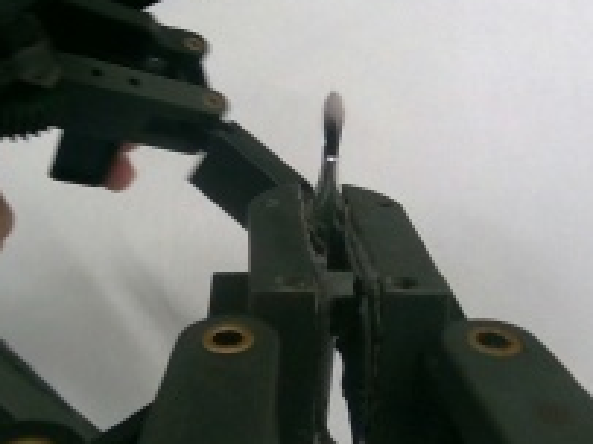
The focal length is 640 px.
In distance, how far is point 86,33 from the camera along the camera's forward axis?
0.595ft

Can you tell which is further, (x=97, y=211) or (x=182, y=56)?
(x=97, y=211)

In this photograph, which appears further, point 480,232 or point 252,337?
point 480,232

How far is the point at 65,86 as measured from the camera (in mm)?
160

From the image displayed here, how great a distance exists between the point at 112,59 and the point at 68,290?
0.156 meters

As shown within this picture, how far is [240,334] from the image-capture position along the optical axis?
2.93 inches

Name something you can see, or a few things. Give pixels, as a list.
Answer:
- thin black brush [331, 165]

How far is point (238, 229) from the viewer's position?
31.6 centimetres

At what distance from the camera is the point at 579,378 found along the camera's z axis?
0.233m

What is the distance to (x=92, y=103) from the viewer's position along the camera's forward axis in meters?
0.166

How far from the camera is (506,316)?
0.839 ft

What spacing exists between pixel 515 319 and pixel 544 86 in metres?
0.154

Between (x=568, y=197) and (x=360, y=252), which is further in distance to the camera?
(x=568, y=197)

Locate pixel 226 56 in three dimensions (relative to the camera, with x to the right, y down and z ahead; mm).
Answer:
(-48, -112, 427)

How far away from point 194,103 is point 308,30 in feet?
0.912

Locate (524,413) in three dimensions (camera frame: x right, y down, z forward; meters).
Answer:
(0.022, 0.018, 0.062)

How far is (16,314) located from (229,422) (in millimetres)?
277

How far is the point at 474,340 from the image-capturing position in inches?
2.93
